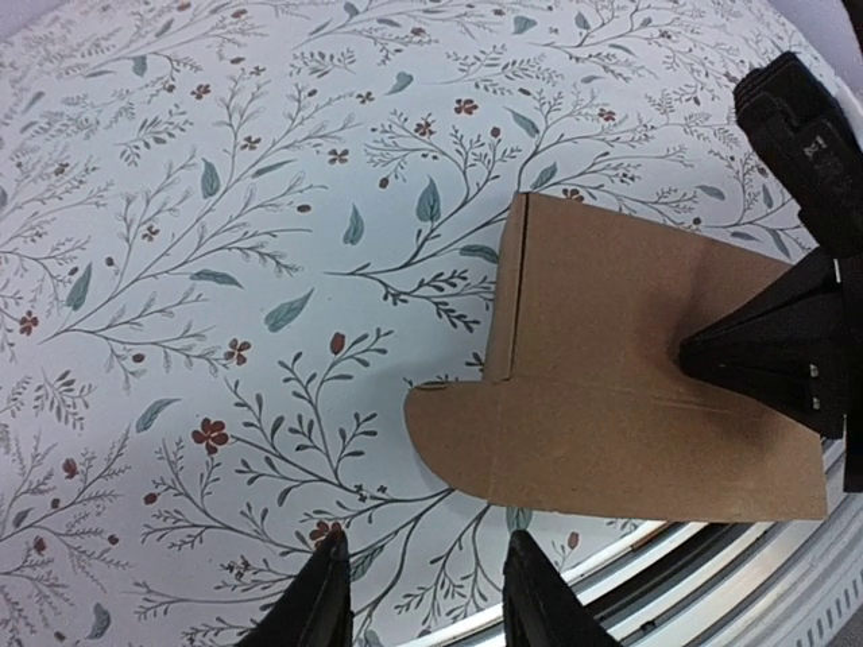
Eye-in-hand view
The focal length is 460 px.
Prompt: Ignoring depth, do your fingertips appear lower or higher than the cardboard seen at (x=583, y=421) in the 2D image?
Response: lower

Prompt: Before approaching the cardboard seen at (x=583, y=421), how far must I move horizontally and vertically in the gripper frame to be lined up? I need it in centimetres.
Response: 6 centimetres right; 2 centimetres down

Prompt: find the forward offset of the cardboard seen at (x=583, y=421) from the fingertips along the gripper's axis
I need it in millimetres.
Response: 74 millimetres

